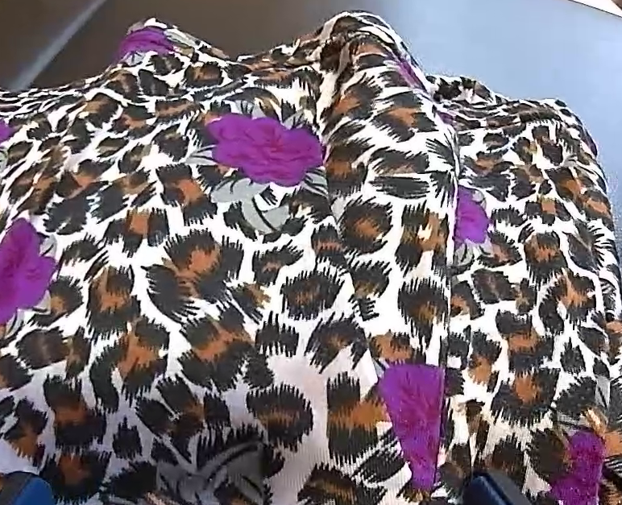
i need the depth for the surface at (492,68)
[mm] Roughly 273 millimeters.
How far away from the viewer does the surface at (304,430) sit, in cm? I'd estimate 9.8 centimeters.
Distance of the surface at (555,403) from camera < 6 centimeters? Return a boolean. false
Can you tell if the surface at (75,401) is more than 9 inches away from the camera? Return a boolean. false
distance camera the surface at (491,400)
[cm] About 11.5 centimeters.
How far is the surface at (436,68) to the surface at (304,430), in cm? Roughly 23.0 centimeters.
